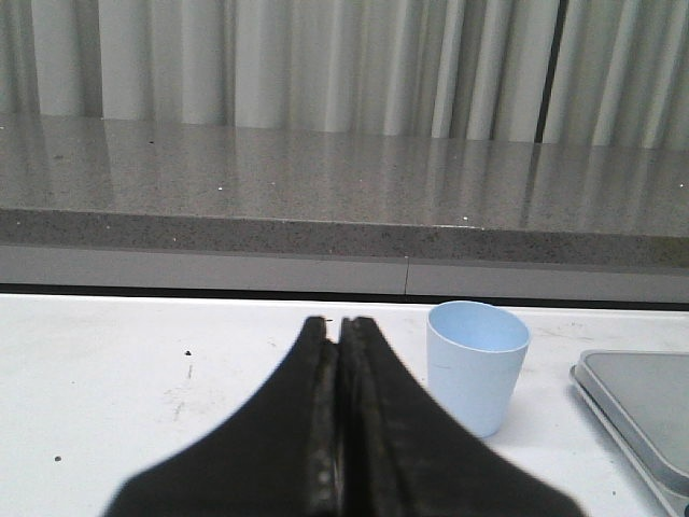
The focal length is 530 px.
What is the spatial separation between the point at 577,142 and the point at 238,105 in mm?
771

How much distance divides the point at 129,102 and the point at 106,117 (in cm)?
6.2

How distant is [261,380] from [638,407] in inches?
11.54

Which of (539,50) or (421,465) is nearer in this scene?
(421,465)

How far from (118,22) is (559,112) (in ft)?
3.103

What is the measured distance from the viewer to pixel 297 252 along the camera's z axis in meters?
0.580

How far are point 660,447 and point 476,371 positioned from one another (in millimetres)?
125

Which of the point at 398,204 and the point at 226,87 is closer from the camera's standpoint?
the point at 398,204

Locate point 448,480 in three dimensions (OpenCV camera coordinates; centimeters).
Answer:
(1.2, 2.9, 6.2)

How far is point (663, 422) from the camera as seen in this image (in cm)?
37.3

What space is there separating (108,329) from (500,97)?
98.0 cm

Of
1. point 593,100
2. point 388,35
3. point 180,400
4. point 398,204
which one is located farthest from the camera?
point 593,100

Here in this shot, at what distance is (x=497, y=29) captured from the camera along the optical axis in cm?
111.1

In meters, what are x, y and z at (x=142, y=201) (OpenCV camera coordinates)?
(-0.227, -0.037, 0.595)

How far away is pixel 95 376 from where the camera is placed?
0.445m

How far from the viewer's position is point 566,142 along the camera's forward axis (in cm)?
121.8

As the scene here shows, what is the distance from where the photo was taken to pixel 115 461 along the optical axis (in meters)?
0.358

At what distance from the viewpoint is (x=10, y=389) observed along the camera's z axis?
16.68 inches

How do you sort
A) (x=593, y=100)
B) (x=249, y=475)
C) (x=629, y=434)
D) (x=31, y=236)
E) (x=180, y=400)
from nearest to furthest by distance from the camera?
(x=249, y=475), (x=629, y=434), (x=180, y=400), (x=31, y=236), (x=593, y=100)

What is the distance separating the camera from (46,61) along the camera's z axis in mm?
1074

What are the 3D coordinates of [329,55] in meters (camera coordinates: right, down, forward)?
(-0.032, -0.373, 1.103)

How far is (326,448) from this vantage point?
0.231 ft

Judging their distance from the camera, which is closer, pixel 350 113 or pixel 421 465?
pixel 421 465
